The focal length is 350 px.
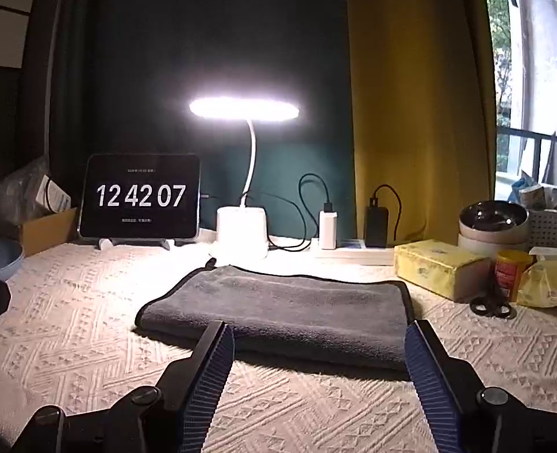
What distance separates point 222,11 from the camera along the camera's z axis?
641mm

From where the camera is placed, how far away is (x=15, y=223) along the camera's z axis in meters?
0.52

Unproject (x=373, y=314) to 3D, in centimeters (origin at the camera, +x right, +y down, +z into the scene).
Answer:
(10.6, 9.9, 38.0)

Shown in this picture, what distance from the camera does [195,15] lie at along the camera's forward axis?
65.3cm

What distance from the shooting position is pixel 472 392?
70 mm

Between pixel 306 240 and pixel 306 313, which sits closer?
pixel 306 313

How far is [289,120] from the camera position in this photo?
2.191 feet

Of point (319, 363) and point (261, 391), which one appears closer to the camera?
point (261, 391)

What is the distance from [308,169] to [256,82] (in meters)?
0.21

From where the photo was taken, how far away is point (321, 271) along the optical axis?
54.5 cm

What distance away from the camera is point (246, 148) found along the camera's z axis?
701 mm

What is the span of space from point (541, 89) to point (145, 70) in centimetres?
237.7

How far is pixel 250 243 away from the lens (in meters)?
0.64

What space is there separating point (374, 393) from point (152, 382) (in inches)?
7.47

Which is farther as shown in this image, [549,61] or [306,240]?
[549,61]

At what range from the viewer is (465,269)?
41.9cm

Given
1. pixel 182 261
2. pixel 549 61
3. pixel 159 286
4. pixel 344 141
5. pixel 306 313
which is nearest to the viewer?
pixel 306 313

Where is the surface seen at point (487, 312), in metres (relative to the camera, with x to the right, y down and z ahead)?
(0.256, 0.106, 0.373)

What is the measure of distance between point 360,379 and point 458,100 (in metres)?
0.52

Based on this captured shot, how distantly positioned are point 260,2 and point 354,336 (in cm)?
64.7

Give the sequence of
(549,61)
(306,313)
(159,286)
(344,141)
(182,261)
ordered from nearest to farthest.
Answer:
(306,313) → (159,286) → (182,261) → (344,141) → (549,61)

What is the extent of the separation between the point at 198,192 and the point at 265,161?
0.15 metres

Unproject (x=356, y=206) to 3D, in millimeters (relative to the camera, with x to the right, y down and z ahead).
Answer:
(147, -38, 663)
